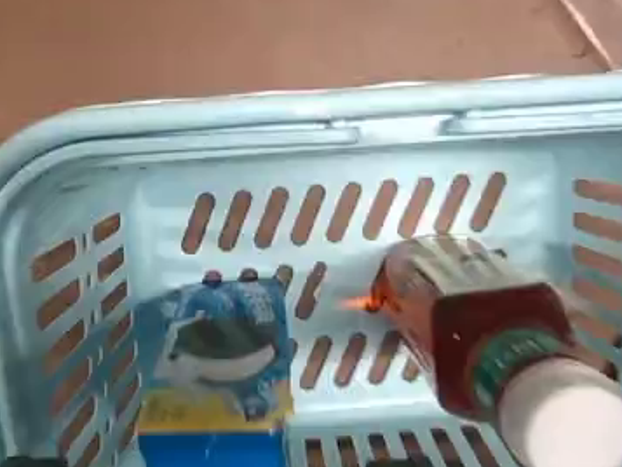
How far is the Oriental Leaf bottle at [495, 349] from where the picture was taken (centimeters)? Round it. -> 26
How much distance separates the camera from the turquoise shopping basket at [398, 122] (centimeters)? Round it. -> 23
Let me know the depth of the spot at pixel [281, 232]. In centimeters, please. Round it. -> 41
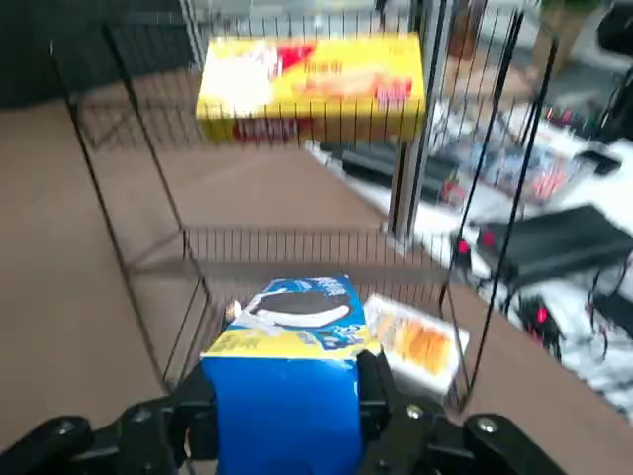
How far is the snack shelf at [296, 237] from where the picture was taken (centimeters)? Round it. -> 78
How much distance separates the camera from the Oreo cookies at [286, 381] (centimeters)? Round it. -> 11
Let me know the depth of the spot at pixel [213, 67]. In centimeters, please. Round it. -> 35
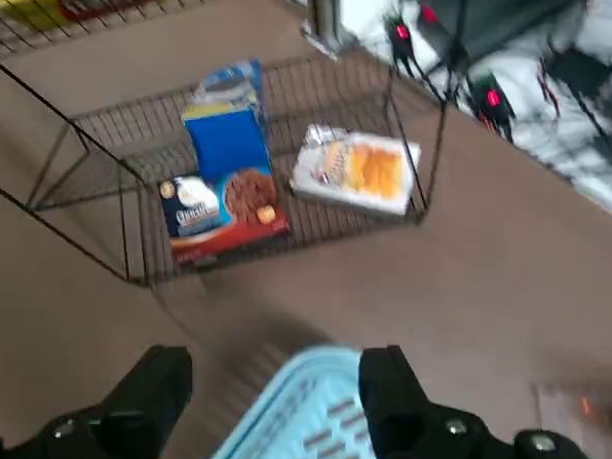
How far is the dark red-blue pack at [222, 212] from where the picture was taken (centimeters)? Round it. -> 53
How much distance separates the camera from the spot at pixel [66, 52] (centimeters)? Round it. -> 71
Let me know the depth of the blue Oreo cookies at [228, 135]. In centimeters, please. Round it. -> 31
